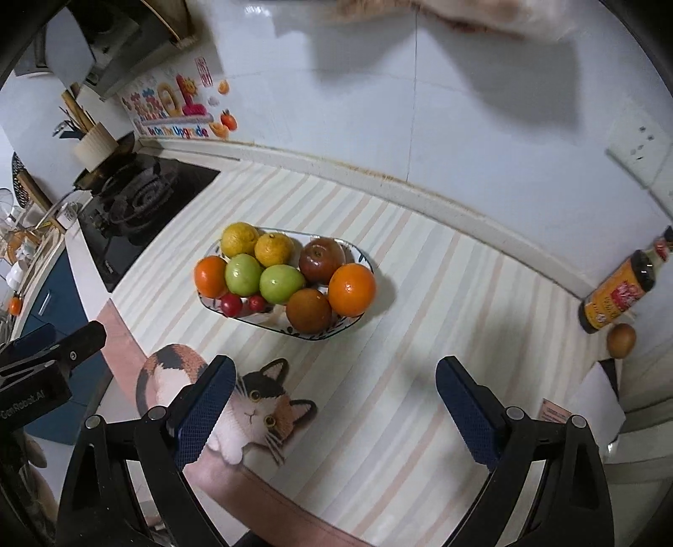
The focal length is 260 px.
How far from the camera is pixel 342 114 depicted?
359 mm

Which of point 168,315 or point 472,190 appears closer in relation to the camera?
point 472,190

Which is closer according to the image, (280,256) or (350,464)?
(350,464)

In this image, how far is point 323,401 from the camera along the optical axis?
0.986 ft

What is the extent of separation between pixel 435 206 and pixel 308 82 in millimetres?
302

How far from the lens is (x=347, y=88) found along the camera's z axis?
1.019ft

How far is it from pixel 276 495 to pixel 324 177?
0.55 m

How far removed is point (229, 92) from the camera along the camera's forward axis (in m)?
0.42

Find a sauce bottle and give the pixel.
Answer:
(618, 294)

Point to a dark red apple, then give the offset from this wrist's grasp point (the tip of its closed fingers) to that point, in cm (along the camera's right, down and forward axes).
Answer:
(322, 260), offset (-1.7, -6.9, 19.9)

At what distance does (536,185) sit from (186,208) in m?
0.68

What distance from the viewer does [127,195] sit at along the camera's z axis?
0.54m

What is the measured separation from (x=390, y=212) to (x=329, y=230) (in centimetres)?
11.5

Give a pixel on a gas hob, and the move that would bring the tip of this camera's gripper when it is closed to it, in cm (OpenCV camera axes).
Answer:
(135,197), offset (-57.6, -29.2, 42.5)

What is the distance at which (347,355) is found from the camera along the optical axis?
32.7 cm

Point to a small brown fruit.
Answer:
(621, 340)

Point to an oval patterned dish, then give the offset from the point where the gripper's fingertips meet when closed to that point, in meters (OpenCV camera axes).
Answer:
(356,252), offset (0.030, -0.085, 0.242)

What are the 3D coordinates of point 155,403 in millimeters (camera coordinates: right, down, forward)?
(-280, 184, 305)

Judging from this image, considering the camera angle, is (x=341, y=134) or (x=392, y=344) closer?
(x=392, y=344)

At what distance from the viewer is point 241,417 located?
0.29 metres

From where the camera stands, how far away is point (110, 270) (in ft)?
1.48

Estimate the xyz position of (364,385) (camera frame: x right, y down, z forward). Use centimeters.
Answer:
(3.7, 12.3, 30.6)
